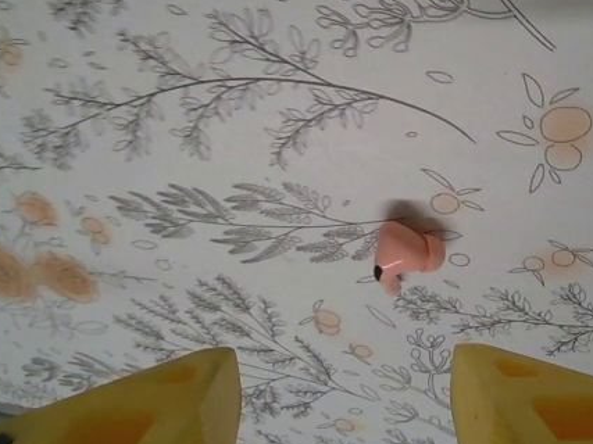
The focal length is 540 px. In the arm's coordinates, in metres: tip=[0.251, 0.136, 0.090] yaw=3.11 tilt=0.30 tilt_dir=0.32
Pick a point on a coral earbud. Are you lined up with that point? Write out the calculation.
Coral earbud: at (404, 253)
Where the gripper would land: (415, 149)
Offset right in the picture ≈ 0.000 m
Offset up in the picture ≈ -0.030 m
Picture right, in the arm's axes = (cos(yaw), sin(yaw)) = (cos(3.11), sin(3.11)) = (-1.000, 0.032)
Picture up, in the arm's axes = (-sin(yaw), cos(yaw)) = (-0.032, -1.000)
Move = offset right × picture right + offset up × picture up = 0.000 × (-1.000, 0.032) + (-0.030) × (-0.032, -1.000) = (0.001, 0.030) m
New position = tip + move = (0.251, 0.136) + (0.001, 0.030) = (0.252, 0.166) m
Distance to move = √(0.001² + 0.030²) = 0.030 m
Lined up (within 0.02 m)? 0.030 ≥ 0.02, so no
